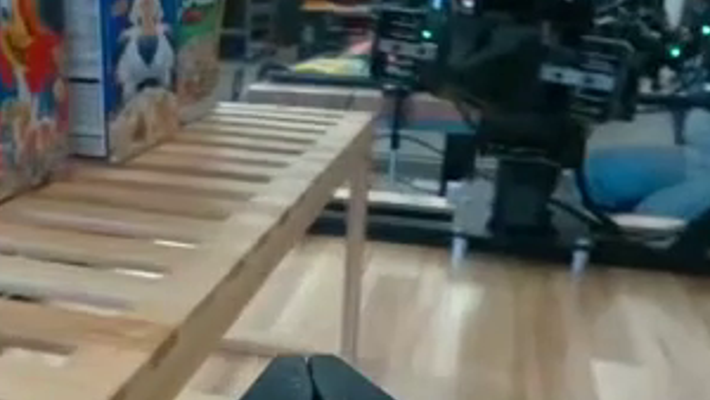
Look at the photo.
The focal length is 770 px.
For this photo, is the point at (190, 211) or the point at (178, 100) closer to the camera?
The point at (190, 211).
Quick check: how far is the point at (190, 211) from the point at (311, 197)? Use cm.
6.3 cm.
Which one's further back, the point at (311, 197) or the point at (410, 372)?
The point at (410, 372).
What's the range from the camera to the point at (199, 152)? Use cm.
34.9 cm.
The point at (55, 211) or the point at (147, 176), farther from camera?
The point at (147, 176).
